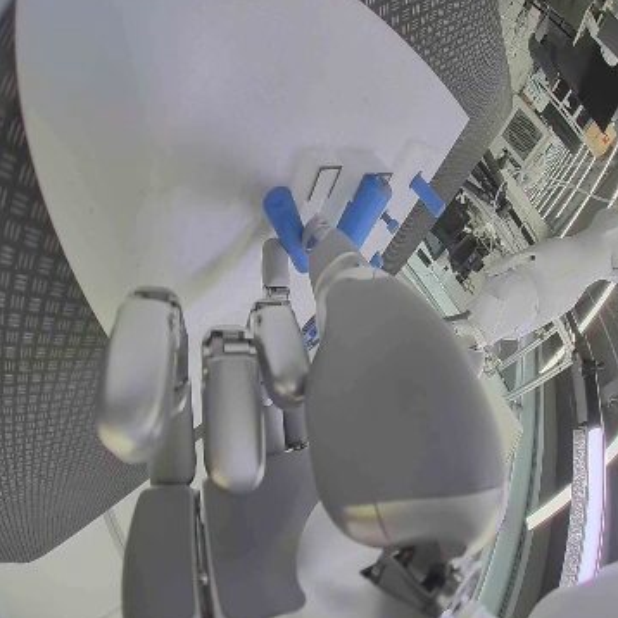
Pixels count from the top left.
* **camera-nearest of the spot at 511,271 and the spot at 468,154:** The spot at 511,271
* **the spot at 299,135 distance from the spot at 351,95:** 0.034 metres
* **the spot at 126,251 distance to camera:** 0.077 metres
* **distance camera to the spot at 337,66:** 0.083 metres
